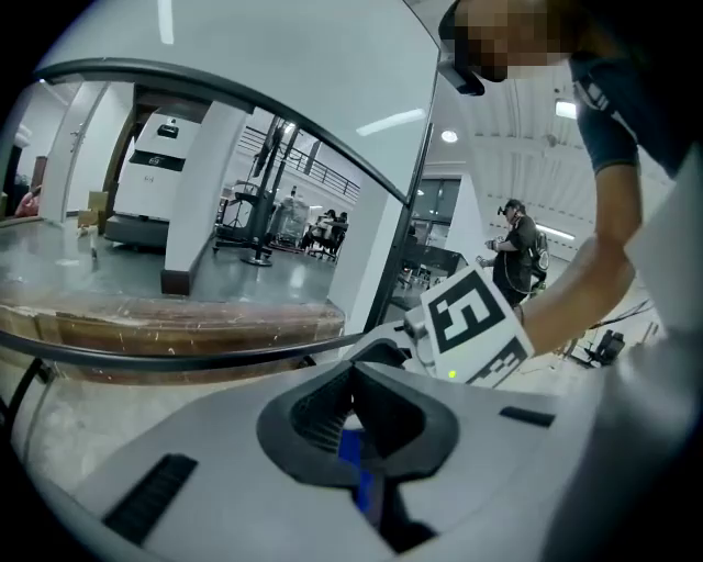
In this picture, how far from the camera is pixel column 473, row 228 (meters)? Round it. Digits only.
3.73
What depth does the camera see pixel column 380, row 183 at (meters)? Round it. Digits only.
0.34
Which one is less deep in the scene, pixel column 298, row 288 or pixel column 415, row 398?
pixel column 415, row 398
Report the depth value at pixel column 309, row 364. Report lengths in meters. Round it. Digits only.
0.73
